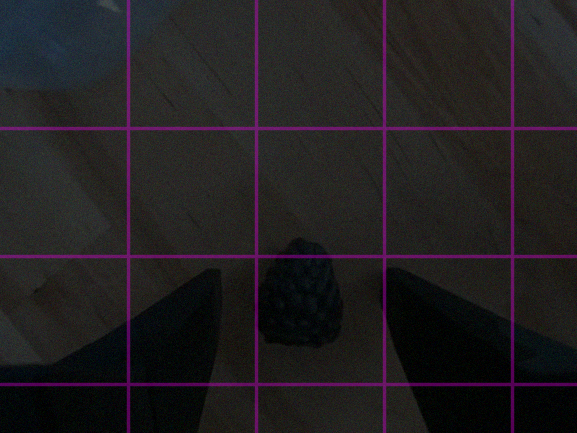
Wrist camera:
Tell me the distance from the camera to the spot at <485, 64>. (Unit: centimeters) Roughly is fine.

Roughly 11cm.

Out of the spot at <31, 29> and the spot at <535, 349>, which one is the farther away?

The spot at <31, 29>.

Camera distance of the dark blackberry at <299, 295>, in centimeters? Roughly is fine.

Roughly 9cm.

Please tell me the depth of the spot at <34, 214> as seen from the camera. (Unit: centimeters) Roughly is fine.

Roughly 12cm.

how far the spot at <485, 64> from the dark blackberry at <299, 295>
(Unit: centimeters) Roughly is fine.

Roughly 8cm.

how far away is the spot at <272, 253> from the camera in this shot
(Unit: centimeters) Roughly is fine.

Roughly 12cm.

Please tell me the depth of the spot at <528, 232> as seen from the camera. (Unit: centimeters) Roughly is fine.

Roughly 12cm.

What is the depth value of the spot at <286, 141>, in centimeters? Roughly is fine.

Roughly 11cm.

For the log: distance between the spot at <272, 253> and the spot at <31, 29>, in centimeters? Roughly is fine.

Roughly 10cm.

